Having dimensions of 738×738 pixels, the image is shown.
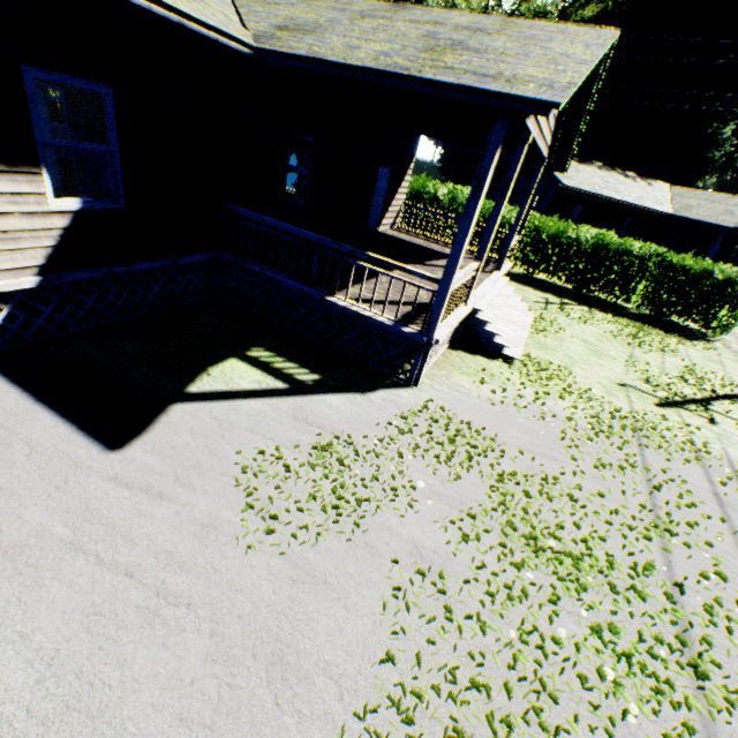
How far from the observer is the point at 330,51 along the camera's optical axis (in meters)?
5.29

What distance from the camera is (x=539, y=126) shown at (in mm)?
7223

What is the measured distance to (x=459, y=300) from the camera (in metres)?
7.79

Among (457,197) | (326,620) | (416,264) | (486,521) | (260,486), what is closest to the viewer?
(326,620)

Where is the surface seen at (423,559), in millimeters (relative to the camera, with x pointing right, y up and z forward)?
(591, -2061, 3984)

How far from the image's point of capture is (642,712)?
319cm

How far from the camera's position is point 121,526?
3580mm

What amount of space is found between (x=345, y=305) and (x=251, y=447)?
3217mm

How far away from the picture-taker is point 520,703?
306cm

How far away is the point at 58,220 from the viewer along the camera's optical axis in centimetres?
517

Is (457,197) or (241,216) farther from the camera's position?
(457,197)

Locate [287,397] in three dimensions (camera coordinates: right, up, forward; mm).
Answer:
(-1294, -450, 5875)

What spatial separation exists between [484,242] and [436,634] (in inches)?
274

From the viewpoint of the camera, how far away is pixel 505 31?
22.9 ft

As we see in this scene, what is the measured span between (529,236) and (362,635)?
60.1 ft

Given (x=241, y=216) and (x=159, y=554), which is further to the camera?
(x=241, y=216)

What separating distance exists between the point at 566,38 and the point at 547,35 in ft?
1.27

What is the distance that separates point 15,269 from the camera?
4.97 meters

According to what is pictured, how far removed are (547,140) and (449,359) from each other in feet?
20.3

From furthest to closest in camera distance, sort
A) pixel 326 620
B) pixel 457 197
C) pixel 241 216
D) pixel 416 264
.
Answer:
pixel 457 197 → pixel 416 264 → pixel 241 216 → pixel 326 620

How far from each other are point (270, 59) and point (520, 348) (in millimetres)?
7752

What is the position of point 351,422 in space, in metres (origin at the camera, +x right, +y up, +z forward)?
(-0.28, -0.83, 5.69)
